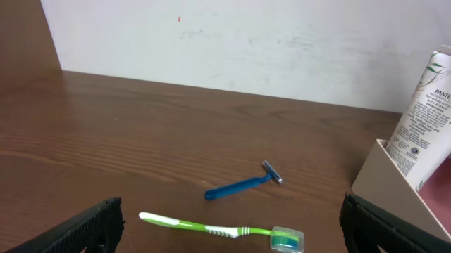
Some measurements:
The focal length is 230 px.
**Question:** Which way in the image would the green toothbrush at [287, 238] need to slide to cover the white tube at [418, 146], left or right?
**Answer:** Right

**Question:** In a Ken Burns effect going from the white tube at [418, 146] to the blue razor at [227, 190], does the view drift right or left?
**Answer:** Left

